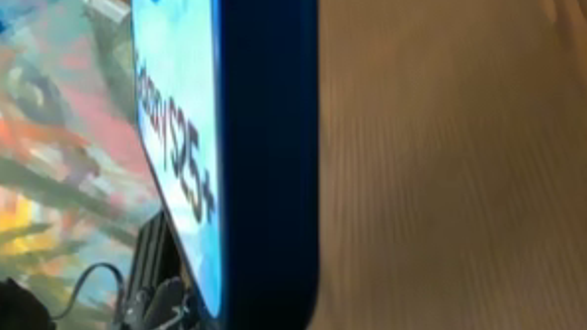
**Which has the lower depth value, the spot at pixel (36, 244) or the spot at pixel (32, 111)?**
Comparing the spot at pixel (36, 244) and the spot at pixel (32, 111), the smaller distance from the camera belongs to the spot at pixel (32, 111).

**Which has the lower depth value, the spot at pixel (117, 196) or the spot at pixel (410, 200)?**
Comparing the spot at pixel (117, 196) and the spot at pixel (410, 200), the smaller distance from the camera belongs to the spot at pixel (410, 200).

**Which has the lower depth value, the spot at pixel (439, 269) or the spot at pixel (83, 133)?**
Comparing the spot at pixel (439, 269) and the spot at pixel (83, 133), the smaller distance from the camera belongs to the spot at pixel (439, 269).

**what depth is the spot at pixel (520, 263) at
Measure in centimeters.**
Looking through the camera, the spot at pixel (520, 263) is about 32.7 cm away.

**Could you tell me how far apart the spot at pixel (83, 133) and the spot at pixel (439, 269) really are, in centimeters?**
The distance of the spot at pixel (83, 133) from the spot at pixel (439, 269) is about 87.1 cm.

